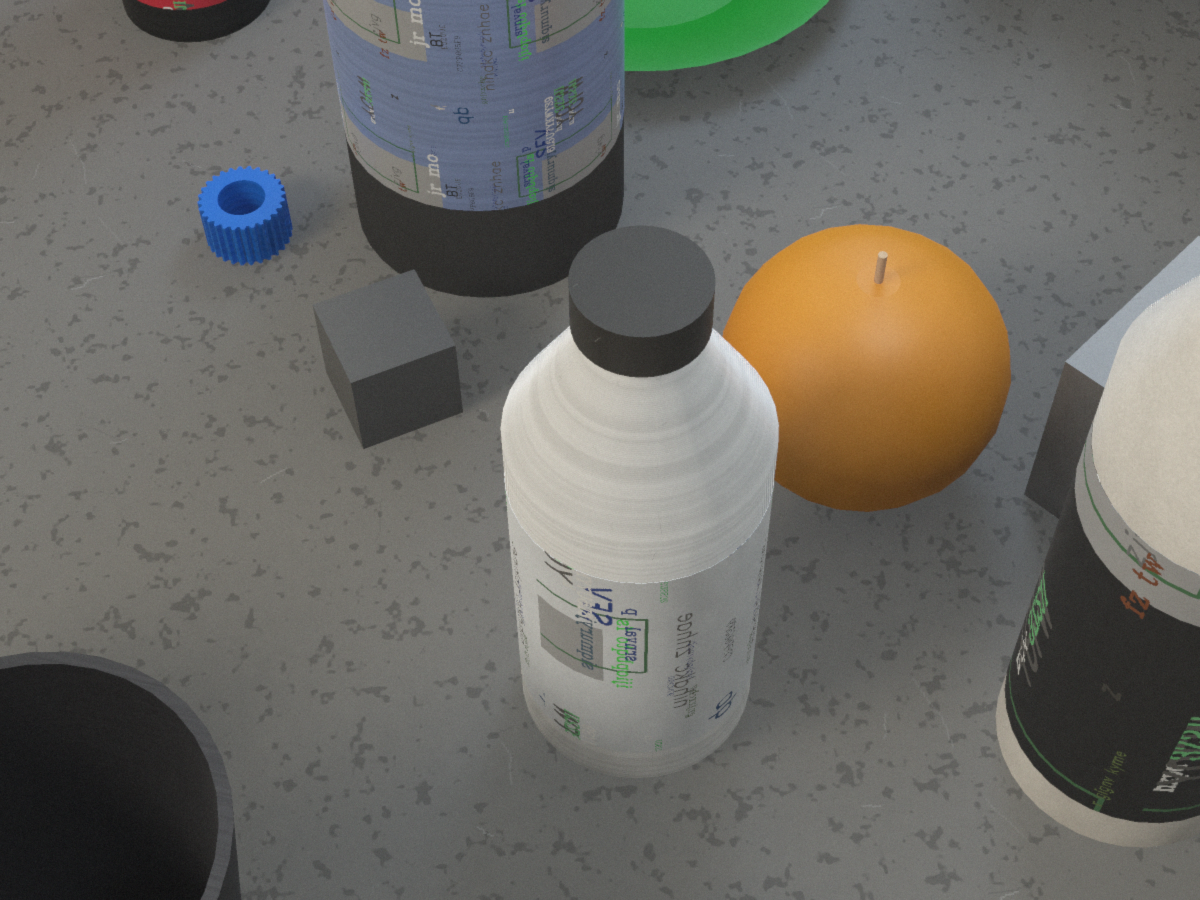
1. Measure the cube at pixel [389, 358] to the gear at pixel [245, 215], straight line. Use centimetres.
About 8.9 centimetres
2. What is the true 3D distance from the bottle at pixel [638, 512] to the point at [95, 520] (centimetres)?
About 21.3 centimetres
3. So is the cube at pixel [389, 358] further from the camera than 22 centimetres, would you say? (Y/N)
Y
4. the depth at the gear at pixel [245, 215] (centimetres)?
About 59.1 centimetres
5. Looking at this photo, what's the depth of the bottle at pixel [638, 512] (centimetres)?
About 39.8 centimetres
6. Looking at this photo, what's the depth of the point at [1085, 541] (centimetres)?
About 41.0 centimetres
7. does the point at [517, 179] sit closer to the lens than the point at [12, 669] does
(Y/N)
N
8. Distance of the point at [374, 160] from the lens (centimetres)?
About 56.1 centimetres
